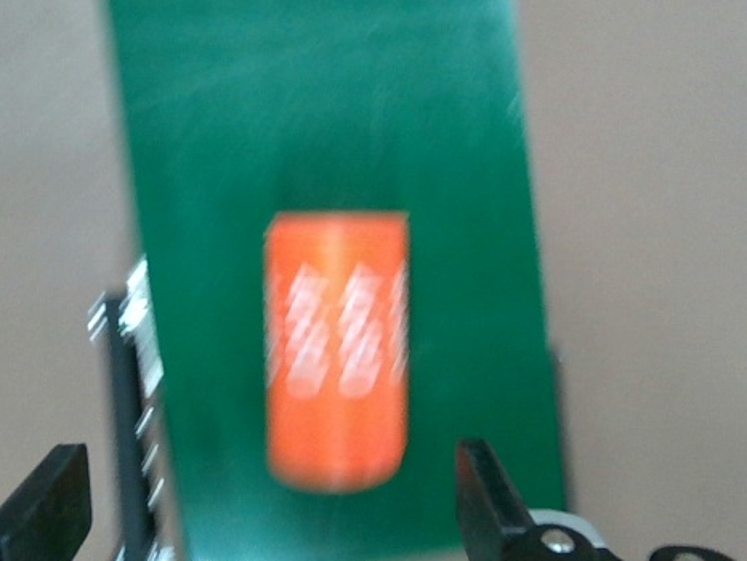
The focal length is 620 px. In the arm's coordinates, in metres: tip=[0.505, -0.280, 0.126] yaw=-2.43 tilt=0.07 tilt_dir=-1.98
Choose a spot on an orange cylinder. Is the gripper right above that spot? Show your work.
Orange cylinder: pixel (337, 350)
Spot straight below the gripper: (276, 400)
Gap right in the picture ≈ 0.019 m
Gap up in the picture ≈ 0.019 m
Picture right, in the arm's axes = (cos(yaw), sin(yaw)) = (cos(-2.43), sin(-2.43)) = (-0.757, -0.653)
Picture up, in the arm's axes = (-sin(yaw), cos(yaw)) = (0.653, -0.757)
Move = gap right × picture right + gap up × picture up = 0.019 × (-0.757, -0.653) + 0.019 × (0.653, -0.757) = (-0.002, -0.027) m
New position = tip + move = (0.505, -0.280) + (-0.002, -0.027) = (0.503, -0.307) m
Distance to move = √((-0.002)² + (-0.027)²) = 0.027 m
Lined up (within 0.02 m)? 0.027 ≥ 0.02, so no
